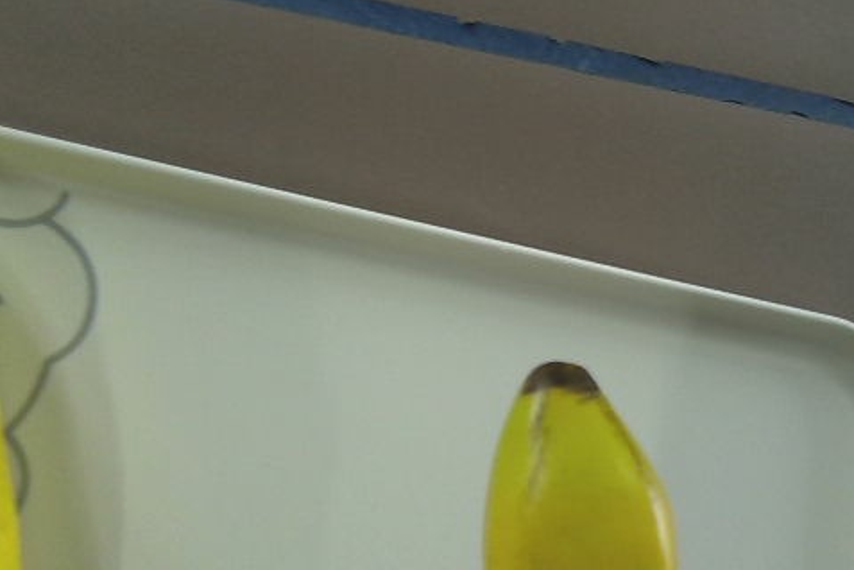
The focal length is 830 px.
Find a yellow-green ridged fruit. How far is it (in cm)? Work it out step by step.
Location: (579, 517)
Opposite edges: (486, 539), (673, 536)
Apparent size = sqrt((673 - 486)**2 + (539 - 536)**2) = 187 px
Real size ~ 3.4 cm
Distance from the camera = focal length * real size / apparent size = 830 * 3.4 / 187 = 15.1 cm
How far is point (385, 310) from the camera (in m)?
0.247
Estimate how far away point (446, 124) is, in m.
0.261
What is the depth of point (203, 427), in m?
0.231
